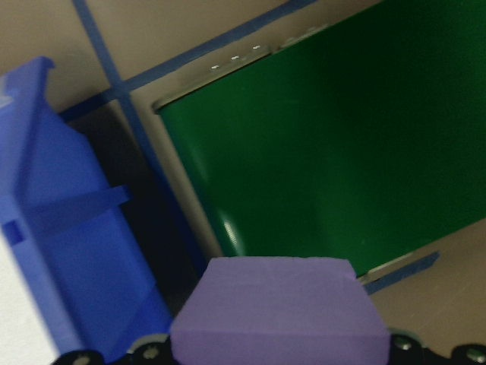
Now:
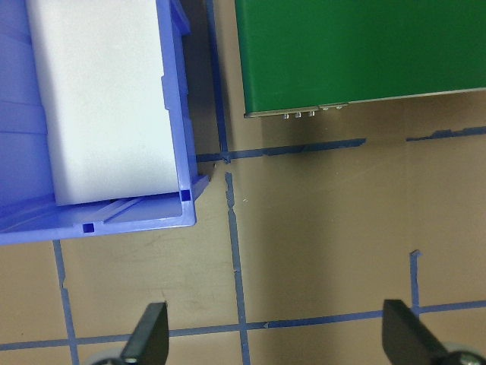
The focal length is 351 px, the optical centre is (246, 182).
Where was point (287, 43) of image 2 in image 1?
[280, 194]
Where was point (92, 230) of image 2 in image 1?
out of view
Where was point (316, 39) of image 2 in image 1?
[325, 172]
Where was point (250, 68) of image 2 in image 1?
[236, 251]
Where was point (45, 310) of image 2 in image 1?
out of view
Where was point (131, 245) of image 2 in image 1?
out of view
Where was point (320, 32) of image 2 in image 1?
[327, 159]
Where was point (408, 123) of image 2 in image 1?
out of view
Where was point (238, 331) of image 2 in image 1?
out of view
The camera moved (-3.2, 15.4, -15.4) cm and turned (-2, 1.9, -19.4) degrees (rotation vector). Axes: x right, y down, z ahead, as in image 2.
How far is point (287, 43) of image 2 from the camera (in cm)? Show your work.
Same point in image 1: (280, 194)
Lens distortion: small
Corrected for the turn = (280, 194) rotated by (2, -1.9, 19.4) degrees = (265, 191)
Parallax in y = 191 − 43 = 148 px
Pixels from centre = 191 − 182 = 9 px
Depth = (focal length × move down − pixels from centre × move ahead) ÷ parallax = (351 × 15.4 − 9 × (-15.4)) ÷ 148 = (5405.4 − (-138.6)) ÷ 148 = 5544 ÷ 148 = 37.5 cm
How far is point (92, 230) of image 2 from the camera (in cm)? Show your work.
Same point in image 1: out of view, so can't triangulate
Estimated depth ≈ 33.1 cm
